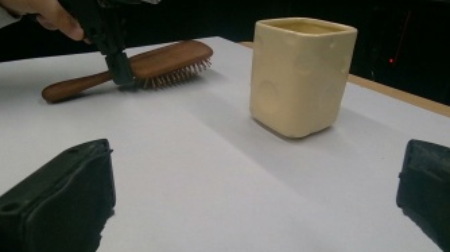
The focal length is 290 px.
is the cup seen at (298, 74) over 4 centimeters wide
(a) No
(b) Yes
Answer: b
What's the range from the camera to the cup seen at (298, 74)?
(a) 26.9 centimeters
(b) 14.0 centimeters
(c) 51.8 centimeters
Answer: a
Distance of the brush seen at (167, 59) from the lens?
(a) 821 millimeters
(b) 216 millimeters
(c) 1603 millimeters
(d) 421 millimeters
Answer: d
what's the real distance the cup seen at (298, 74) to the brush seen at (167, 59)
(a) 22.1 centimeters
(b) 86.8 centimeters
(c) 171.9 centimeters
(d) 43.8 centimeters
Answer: a
